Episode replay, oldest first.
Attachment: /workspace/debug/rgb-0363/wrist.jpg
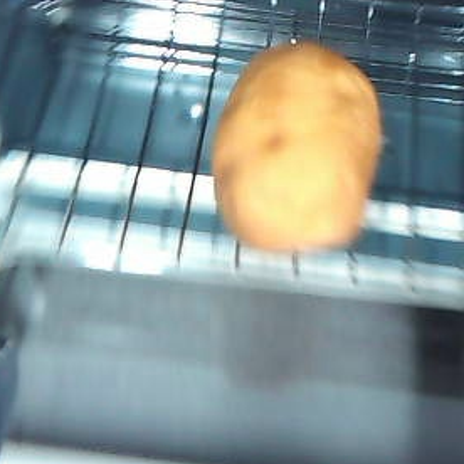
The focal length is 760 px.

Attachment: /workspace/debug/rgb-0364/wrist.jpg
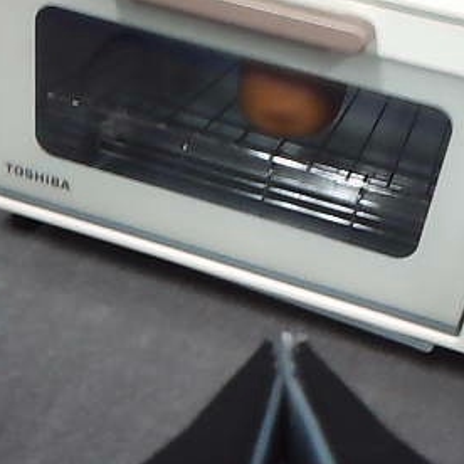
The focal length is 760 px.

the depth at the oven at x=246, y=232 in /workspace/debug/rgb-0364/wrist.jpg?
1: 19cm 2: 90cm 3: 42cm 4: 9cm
3

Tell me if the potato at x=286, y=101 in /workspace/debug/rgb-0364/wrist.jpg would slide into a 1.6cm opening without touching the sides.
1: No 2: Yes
1

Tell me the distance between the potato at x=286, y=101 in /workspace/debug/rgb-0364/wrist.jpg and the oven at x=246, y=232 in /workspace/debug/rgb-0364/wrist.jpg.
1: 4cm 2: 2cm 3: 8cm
3

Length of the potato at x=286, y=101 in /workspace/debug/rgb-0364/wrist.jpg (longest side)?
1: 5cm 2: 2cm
1

